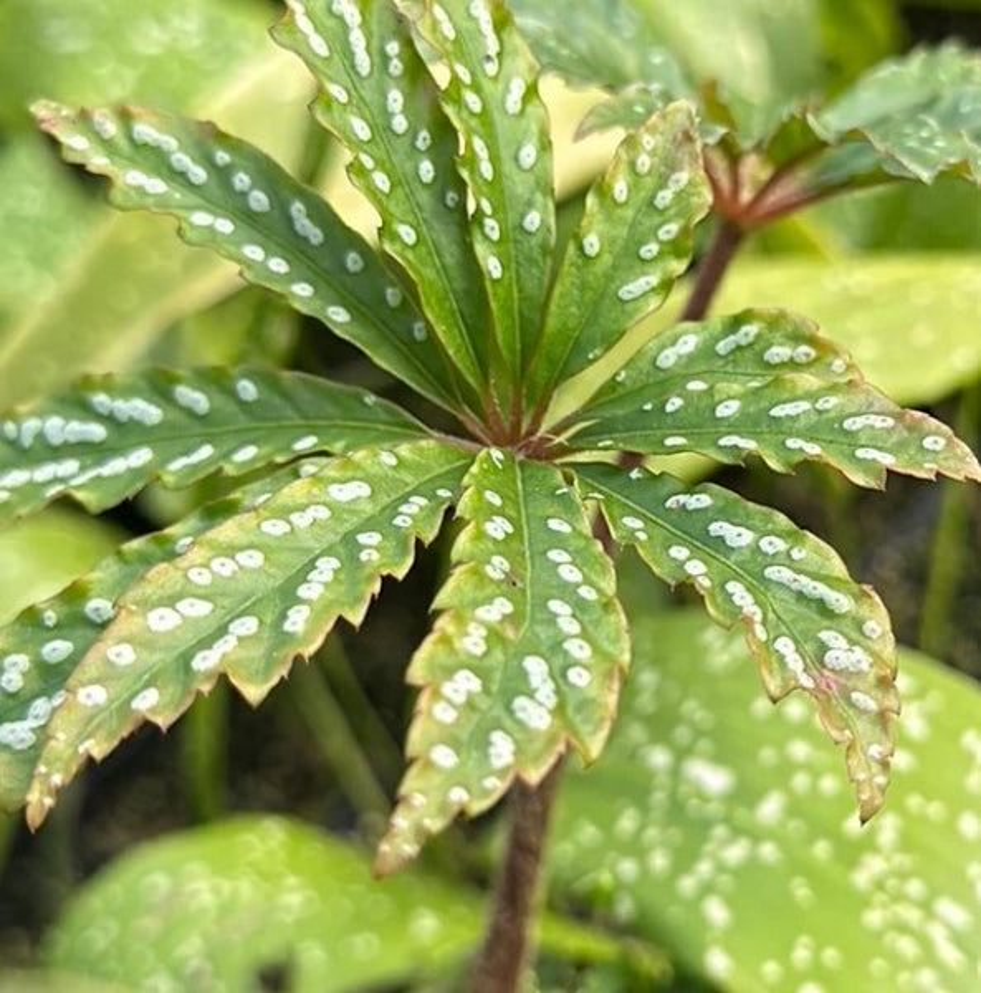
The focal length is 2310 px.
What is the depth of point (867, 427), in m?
0.361
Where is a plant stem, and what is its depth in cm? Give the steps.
Pixel: (516, 889)
Edges: (495, 992), (558, 762)
Size in the image = sqrt((558 - 495)**2 + (992 - 762)**2) = 238 px
True size ~ 4.6 cm
Depth = focal length * true size / size in the image = 2310 * 4.6 / 238 = 44.6 cm
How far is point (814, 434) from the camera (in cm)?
36.3
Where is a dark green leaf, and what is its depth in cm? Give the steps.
Pixel: (257, 229)
Edges: (42, 103), (452, 388)
Size in the image = sqrt((452 - 42)**2 + (388 - 103)**2) = 499 px
True size ~ 8.5 cm
Depth = focal length * true size / size in the image = 2310 * 8.5 / 499 = 39.3 cm
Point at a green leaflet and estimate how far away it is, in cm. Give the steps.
Pixel: (250, 598)
Edges: (28, 793), (459, 449)
Size in the image = sqrt((459 - 28)**2 + (793 - 449)**2) = 551 px
True size ~ 8.3 cm
Depth = focal length * true size / size in the image = 2310 * 8.3 / 551 = 34.8 cm
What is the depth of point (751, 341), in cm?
37.9
